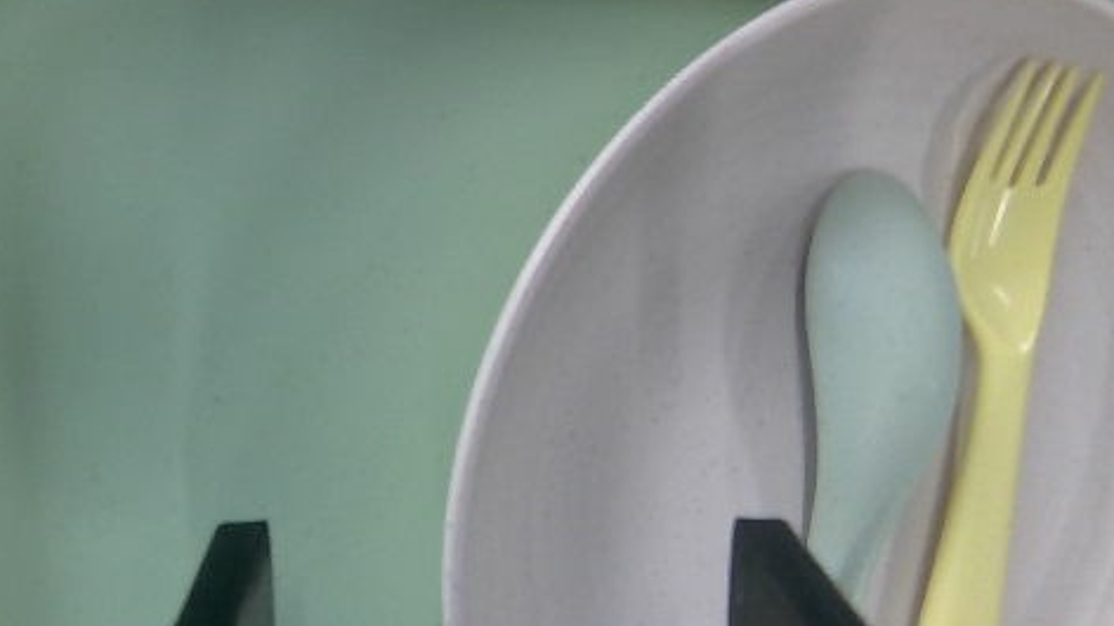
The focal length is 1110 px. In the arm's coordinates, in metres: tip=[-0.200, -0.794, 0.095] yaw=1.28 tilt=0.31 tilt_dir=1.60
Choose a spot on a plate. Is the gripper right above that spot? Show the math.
Plate: pixel (636, 412)
Going straight down, the gripper lands at: (405, 478)
Error right in the picture: about 0.047 m
Error up in the picture: about 0.010 m
Picture right, in the arm's axes = (cos(yaw), sin(yaw)) = (cos(1.28), sin(1.28)) = (0.287, 0.958)
Picture up, in the arm's axes = (-sin(yaw), cos(yaw)) = (-0.958, 0.287)
Move = error right * picture right + error up * picture up = 0.047 * (0.287, 0.958) + 0.010 * (-0.958, 0.287) = (0.004, 0.048) m
Goal = tip + move = (-0.200, -0.794) + (0.004, 0.048) = (-0.196, -0.746) m
Length of the move = sqrt(0.004^2 + 0.048^2) = 0.048 m
Lined up (within 0.02 m)? 0.048 >= 0.02, so no
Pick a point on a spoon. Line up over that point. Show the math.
Spoon: pixel (879, 287)
Going straight down, the gripper lands at: (405, 478)
Error right in the picture: about 0.095 m
Error up in the picture: about 0.035 m
Picture right, in the arm's axes = (cos(yaw), sin(yaw)) = (cos(1.28), sin(1.28)) = (0.287, 0.958)
Picture up, in the arm's axes = (-sin(yaw), cos(yaw)) = (-0.958, 0.287)
Move = error right * picture right + error up * picture up = 0.095 * (0.287, 0.958) + 0.035 * (-0.958, 0.287) = (-0.006, 0.101) m
Goal = tip + move = (-0.200, -0.794) + (-0.006, 0.101) = (-0.206, -0.693) m
Length of the move = sqrt((-0.006)^2 + 0.101^2) = 0.101 m
Lined up already (within 0.02 m)? 0.101 >= 0.02, so no
